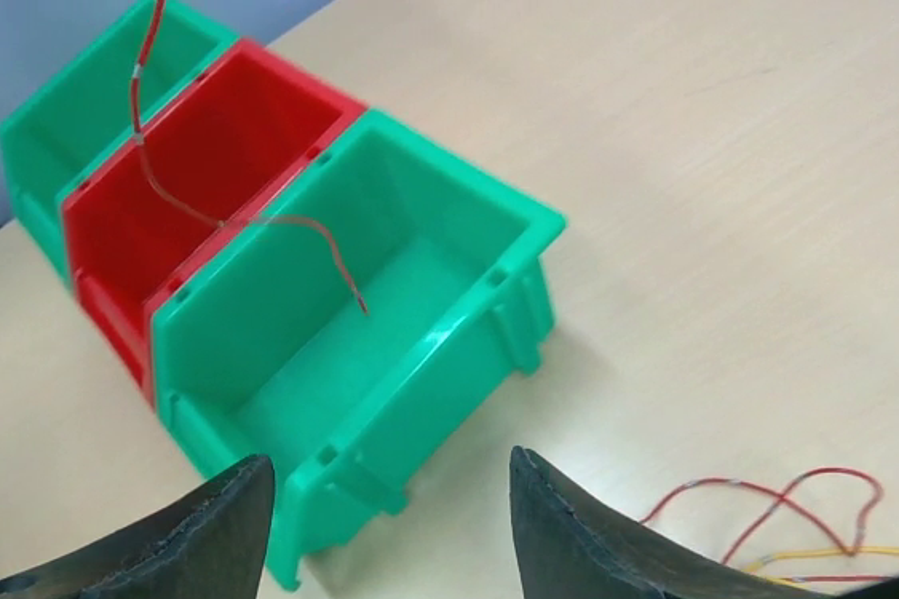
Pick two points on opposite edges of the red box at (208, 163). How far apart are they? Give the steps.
Actual size ≈ 17.7 cm
Edge pixels: (94, 322), (284, 59)
Apparent size = √((284 − 94)² + (322 − 59)²) = 324 px
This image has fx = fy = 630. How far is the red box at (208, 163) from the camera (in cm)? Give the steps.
Distance = focal length × actual size ÷ apparent size = 630 × 17.7 ÷ 324 = 34.4 cm
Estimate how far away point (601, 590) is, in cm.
7.8
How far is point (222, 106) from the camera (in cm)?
35.8
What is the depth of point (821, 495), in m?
0.23
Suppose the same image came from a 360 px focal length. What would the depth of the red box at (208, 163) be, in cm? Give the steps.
Distance = focal length × actual size ÷ apparent size = 360 × 17.7 ÷ 324 = 19.7 cm
